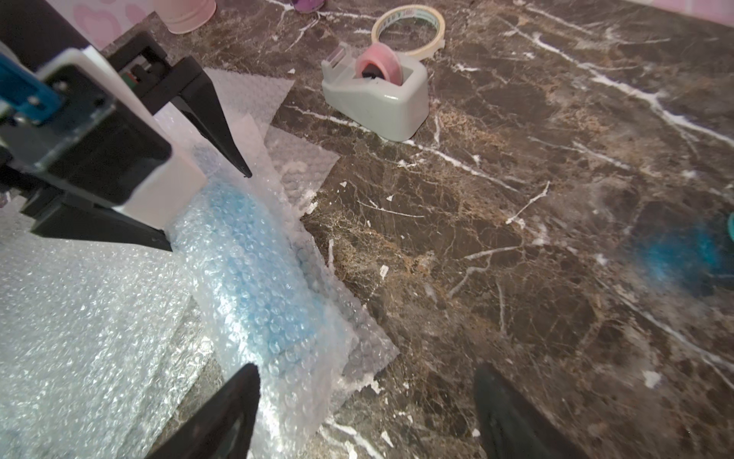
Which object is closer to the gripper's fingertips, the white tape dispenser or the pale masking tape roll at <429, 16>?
The white tape dispenser.
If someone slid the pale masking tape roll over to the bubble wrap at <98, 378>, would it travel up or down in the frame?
Down.
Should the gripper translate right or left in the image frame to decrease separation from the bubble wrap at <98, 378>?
Left.
